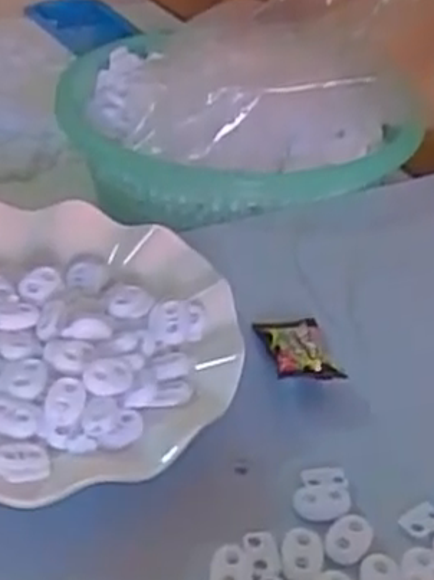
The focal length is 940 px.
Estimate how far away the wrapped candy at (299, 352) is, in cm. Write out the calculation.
Edges: (252, 324), (346, 377)
True span: about 4.9 cm
Span in pixels = sqrt((346 - 252)^2 + (377 - 324)^2) = 108 px
Distance from the camera = focal length * true span / span in pixels = 940 * 4.9 / 108 = 42.6 cm
